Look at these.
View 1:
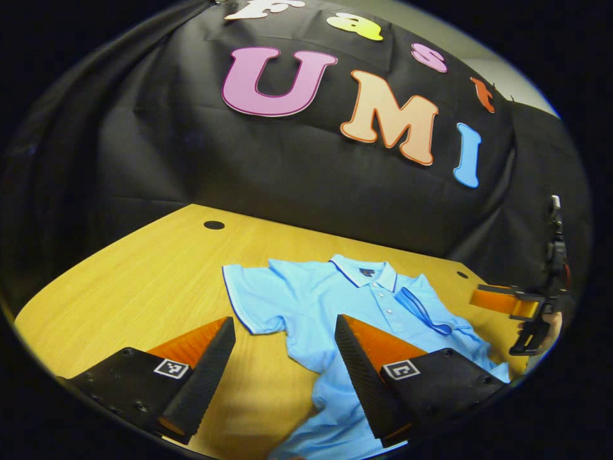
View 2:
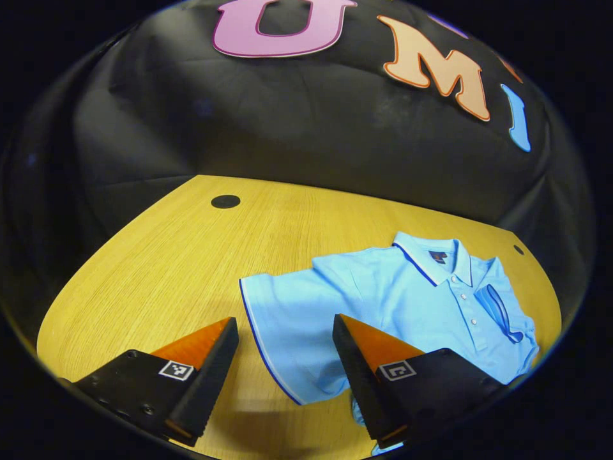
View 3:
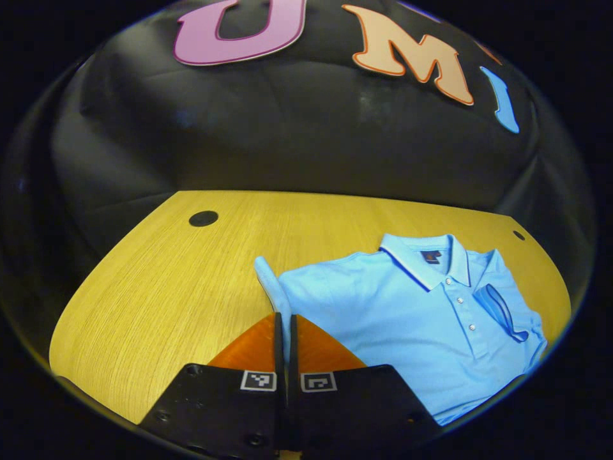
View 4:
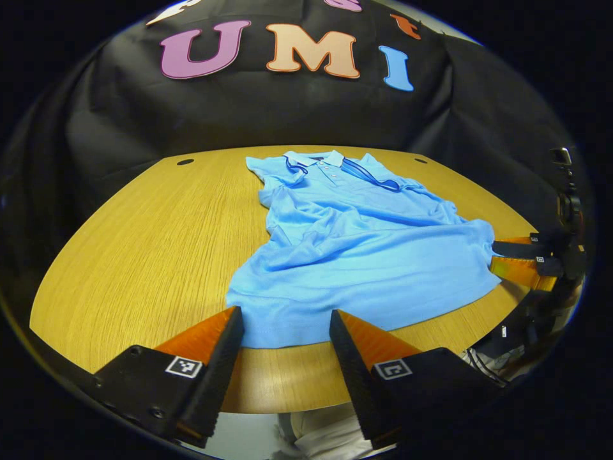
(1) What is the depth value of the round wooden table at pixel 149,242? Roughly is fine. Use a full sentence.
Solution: From where the picture was taken, the round wooden table at pixel 149,242 is about 205 millimetres away.
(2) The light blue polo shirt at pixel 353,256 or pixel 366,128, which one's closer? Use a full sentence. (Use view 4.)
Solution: For pixel 366,128 versus the light blue polo shirt at pixel 353,256, closer to the camera is the light blue polo shirt at pixel 353,256.
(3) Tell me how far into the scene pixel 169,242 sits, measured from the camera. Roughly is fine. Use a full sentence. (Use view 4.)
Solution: The camera depth at pixel 169,242 is 211 millimetres.
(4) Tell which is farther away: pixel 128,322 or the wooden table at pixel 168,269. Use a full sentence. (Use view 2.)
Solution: Ranking pixel 128,322 and the wooden table at pixel 168,269 by depth, the farther comes out as the wooden table at pixel 168,269.
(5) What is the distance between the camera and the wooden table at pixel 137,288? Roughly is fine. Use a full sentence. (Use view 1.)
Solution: Relative to the camera, the wooden table at pixel 137,288 sits at a depth of 195 millimetres.
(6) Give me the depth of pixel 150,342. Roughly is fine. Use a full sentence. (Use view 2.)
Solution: The picture puts pixel 150,342 at a depth of 111 millimetres.
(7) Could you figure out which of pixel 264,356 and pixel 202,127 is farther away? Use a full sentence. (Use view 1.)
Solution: Seen from the camera, of pixel 264,356 and pixel 202,127 the further one is pixel 202,127.
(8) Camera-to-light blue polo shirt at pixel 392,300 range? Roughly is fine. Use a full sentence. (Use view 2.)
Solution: The light blue polo shirt at pixel 392,300 sits 208 millimetres from the camera.
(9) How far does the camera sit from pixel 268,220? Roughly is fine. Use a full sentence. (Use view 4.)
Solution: The distance from the camera to pixel 268,220 is 249 millimetres.
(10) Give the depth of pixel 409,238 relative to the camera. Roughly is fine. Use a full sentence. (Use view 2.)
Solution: In camera coordinates, pixel 409,238 has a depth of 315 millimetres.
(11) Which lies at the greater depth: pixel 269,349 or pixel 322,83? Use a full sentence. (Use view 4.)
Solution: Of pixel 269,349 and pixel 322,83, the more remote from the camera is pixel 322,83.
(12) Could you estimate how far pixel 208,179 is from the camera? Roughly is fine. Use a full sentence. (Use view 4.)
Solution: Pixel 208,179 is at a depth of 385 millimetres.
